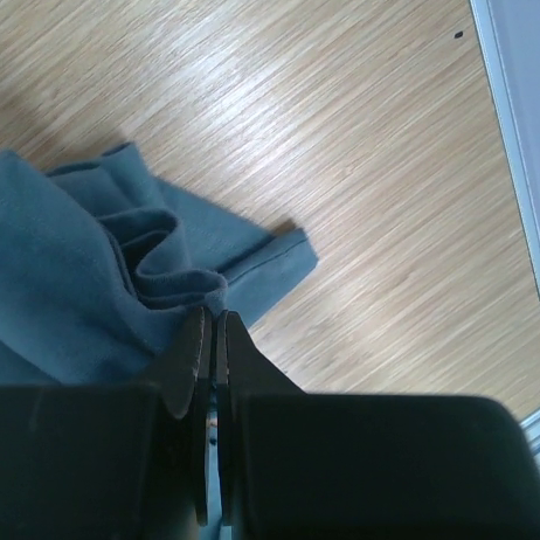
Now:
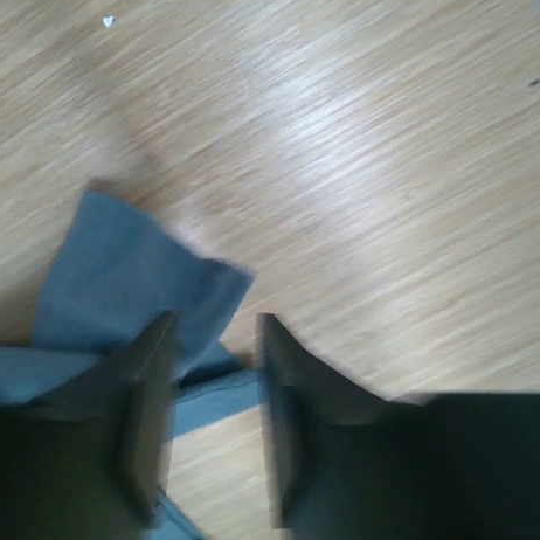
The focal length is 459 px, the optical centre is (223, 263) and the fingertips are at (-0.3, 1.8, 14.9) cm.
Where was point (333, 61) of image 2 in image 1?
[240, 33]
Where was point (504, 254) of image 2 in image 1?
[449, 219]
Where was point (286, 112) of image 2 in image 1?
[196, 99]
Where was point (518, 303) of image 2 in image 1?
[468, 267]
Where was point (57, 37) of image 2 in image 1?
out of view
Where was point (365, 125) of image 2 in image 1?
[287, 102]
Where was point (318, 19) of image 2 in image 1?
out of view
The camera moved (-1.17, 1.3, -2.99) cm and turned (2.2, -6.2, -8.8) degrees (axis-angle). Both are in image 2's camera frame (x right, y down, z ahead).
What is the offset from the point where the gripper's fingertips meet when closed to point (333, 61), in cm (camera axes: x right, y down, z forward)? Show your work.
Match in image 1: (240, 33)
Lens distortion: small, but the point shifts too little to triangulate reliably
Depth by eye ≈ 21.9 cm
Right of the camera = (x - centre x) · depth / focal length = (333 - 223) · 21.9 / 459 = 5.2 cm
Down from the camera = (y - centre y) · depth / focal length = (61 - 263) · 21.9 / 459 = -9.6 cm
From the fingertips = (right, down, depth) - fingertips = (5.2, -9.6, 21.9) - (-0.3, 1.8, 14.9) = (5.5, -11.4, 7.0) cm
Between the fingers? no
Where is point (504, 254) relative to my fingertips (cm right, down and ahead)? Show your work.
Match in image 1: (449, 219)
Lens distortion: small
Corrected for the turn = (449, 219) rotated by (-2.2, 6.2, 8.8) degrees = (517, 276)
Shift in y = 276 - 254 = 22 px
Pixels from centre = 276 - 263 = 13 px
Depth = (focal length · move down - pixels from centre · move ahead) / shift = (459 · 1.3 - 13 · (-2.99)) / 22 = (596.7 - (-38.87)) / 22 = 635.57 / 22 = 28.9 cm
Right of the camera ≈ 17.9 cm
Down from the camera ≈ -0.6 cm
From the fingertips = (right, down, depth) - fingertips = (17.9, -0.6, 28.9) - (-0.3, 1.8, 14.9) = (18.2, -2.4, 14.0) cm
Between the fingers? no
